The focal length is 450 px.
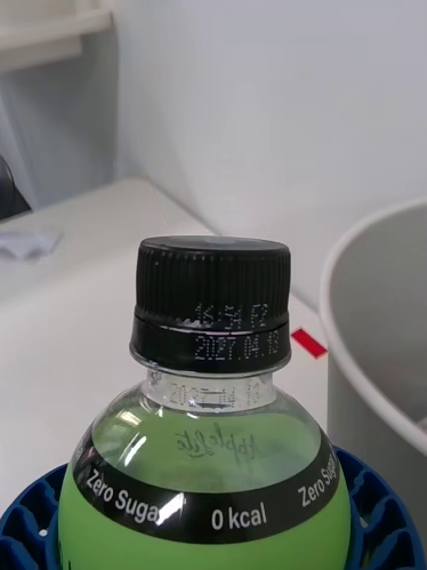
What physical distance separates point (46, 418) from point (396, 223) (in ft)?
1.184

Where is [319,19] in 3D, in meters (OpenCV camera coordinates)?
(0.087, -0.218, 0.376)

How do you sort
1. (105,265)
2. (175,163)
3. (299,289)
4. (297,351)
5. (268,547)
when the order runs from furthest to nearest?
(175,163), (105,265), (299,289), (297,351), (268,547)

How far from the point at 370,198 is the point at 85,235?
1.463ft

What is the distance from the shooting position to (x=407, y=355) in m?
0.334

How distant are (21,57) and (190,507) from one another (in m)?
0.758

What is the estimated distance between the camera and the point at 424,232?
11.42 inches

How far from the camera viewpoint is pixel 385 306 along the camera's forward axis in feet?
1.009

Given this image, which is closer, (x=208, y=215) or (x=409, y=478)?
(x=409, y=478)

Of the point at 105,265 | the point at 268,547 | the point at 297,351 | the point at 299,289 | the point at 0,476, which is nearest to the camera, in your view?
the point at 268,547

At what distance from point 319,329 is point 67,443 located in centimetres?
29.2

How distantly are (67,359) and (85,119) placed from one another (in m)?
0.717

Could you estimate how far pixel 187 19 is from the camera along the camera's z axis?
1.773 ft

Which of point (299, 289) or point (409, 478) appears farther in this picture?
point (299, 289)

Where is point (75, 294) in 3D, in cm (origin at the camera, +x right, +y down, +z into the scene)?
(-18.0, 1.2, 58.3)

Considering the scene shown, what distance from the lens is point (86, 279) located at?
605 mm

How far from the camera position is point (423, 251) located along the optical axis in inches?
11.61

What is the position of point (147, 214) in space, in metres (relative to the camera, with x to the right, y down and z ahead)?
(-0.107, -0.115, 0.731)

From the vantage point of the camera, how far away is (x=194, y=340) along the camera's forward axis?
9.5cm

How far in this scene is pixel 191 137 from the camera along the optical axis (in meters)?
0.635

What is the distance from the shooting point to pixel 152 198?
0.770 meters

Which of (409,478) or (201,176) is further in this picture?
(201,176)

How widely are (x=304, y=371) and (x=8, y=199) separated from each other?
2.726 m
